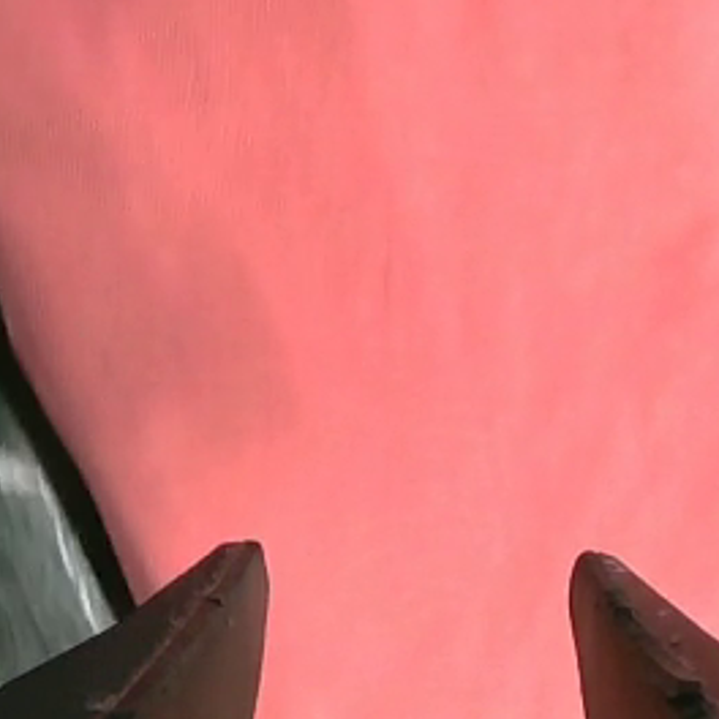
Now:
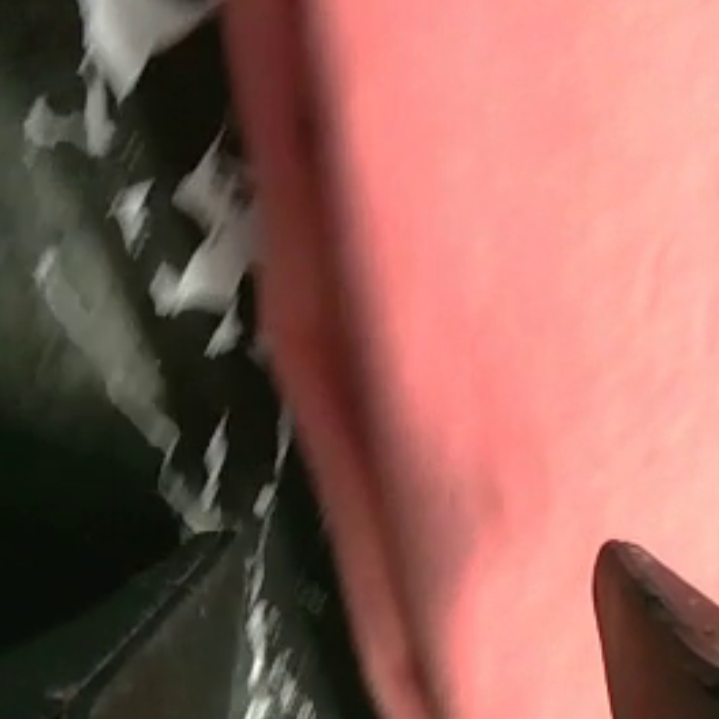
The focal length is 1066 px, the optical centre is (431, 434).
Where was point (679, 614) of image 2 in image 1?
on the gripper
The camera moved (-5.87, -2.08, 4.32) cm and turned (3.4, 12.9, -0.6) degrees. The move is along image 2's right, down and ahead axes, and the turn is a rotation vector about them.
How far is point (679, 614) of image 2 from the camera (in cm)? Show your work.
Same point in image 1: it moves with the camera, so can't triangulate
Depth ≈ 11.5 cm
